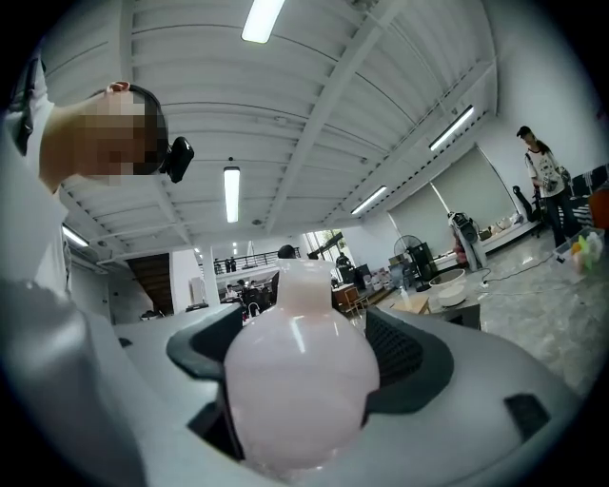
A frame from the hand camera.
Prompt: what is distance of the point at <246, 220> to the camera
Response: 3098 mm

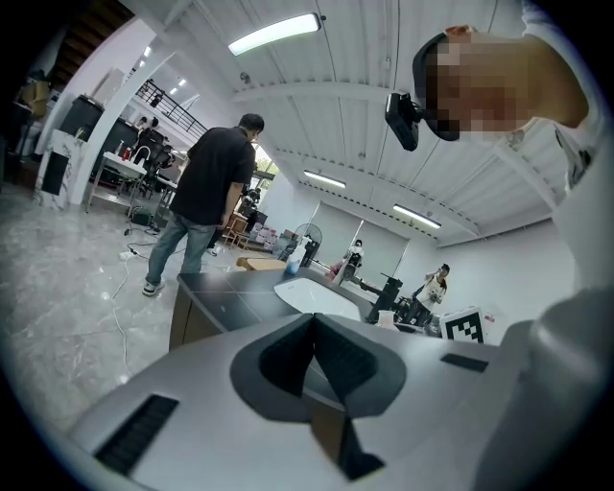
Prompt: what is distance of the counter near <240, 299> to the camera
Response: 255 mm

